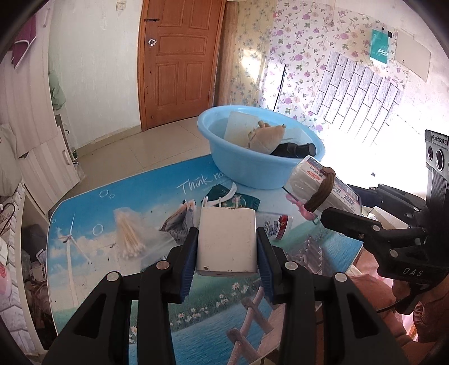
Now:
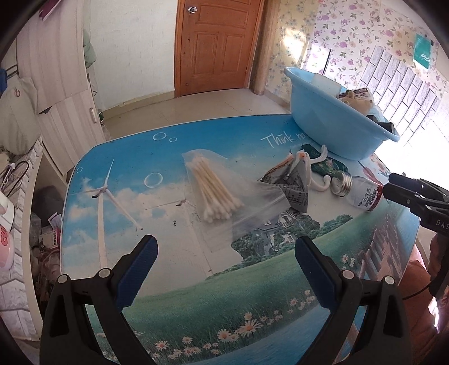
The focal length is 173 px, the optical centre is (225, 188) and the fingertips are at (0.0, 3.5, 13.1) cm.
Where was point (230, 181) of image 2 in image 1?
[139, 230]
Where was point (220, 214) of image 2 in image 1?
[131, 253]
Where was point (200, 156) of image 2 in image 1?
[122, 214]
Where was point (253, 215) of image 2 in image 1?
[152, 252]
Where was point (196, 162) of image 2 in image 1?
[119, 218]
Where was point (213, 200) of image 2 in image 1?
[127, 245]
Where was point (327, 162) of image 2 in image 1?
[233, 199]
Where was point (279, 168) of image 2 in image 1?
[174, 217]
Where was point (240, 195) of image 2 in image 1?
[146, 239]
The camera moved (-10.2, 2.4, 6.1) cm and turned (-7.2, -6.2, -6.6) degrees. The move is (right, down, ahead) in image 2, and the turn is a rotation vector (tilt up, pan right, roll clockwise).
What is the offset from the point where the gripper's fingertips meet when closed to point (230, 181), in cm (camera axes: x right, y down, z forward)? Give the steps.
Match in image 1: (139, 230)
Lens distortion: too large to triangulate
Depth by eye ≈ 16.3 cm
Right of the camera = (x - centre x) · depth / focal length = (230 - 225) · 16.3 / 173 = 0.5 cm
Down from the camera = (y - centre y) · depth / focal length = (181 - 188) · 16.3 / 173 = -0.7 cm
Offset = (right, down, depth) - fingertips = (0.5, -0.7, 16.3) - (0.0, 3.5, 13.1) = (0.5, -4.2, 3.2) cm
Would closing now pinch that exact spot? no
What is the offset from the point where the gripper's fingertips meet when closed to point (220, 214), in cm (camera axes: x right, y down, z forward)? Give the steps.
Match in image 1: (131, 253)
Lens distortion: too large to triangulate
Depth by eye ≈ 14.7 cm
Right of the camera = (x - centre x) · depth / focal length = (220 - 225) · 14.7 / 173 = -0.4 cm
Down from the camera = (y - centre y) · depth / focal length = (214 - 188) · 14.7 / 173 = 2.2 cm
Offset = (right, down, depth) - fingertips = (-0.4, 2.2, 14.7) - (0.0, 3.5, 13.1) = (-0.4, -1.3, 1.6) cm
Would closing now pinch that exact spot? no
